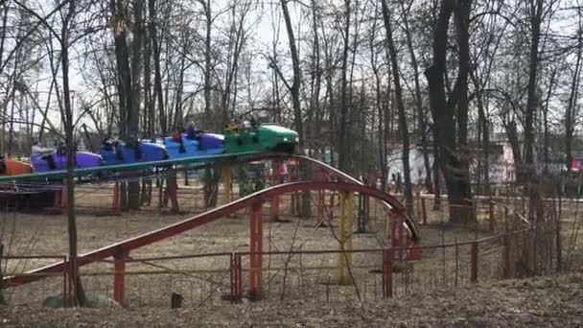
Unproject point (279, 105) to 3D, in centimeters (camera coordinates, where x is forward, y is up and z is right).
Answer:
(3994, 312, -65)

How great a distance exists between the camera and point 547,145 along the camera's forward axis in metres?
21.5

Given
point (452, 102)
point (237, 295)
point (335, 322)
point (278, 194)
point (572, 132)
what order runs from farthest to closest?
point (572, 132)
point (452, 102)
point (278, 194)
point (237, 295)
point (335, 322)

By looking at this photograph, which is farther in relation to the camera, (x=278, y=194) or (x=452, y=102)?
(x=452, y=102)

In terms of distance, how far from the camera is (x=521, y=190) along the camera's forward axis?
42.7ft

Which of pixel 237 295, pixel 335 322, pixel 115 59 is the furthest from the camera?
pixel 115 59

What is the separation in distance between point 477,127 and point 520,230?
3390cm

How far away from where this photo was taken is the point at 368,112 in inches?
1905

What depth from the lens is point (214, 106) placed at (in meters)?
45.6

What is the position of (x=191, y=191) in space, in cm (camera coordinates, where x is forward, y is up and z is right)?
(3638, -134, -492)

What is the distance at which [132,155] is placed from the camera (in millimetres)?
26938

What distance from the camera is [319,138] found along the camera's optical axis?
128 ft

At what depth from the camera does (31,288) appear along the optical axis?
12156 millimetres

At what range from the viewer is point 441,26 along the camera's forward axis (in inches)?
1041

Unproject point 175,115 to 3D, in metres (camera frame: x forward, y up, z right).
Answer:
(43.00, 2.81, -6.70)

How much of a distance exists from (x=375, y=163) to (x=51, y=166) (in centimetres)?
2912

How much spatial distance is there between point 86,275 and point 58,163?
62.6 feet

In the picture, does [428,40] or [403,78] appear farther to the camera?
[403,78]

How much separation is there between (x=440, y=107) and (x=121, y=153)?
473 inches

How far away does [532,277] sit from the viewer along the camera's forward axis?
11.5 metres

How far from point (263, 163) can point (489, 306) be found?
23.0m

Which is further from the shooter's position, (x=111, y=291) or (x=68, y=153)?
(x=111, y=291)

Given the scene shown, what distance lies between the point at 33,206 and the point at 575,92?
2601 centimetres
